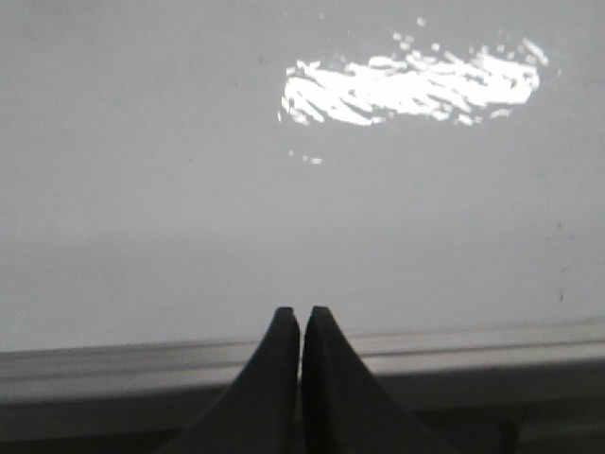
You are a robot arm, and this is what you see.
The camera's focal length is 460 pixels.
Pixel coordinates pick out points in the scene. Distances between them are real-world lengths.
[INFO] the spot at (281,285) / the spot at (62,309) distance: 3 inches
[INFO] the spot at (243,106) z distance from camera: 8 inches
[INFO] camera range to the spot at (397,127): 9 inches
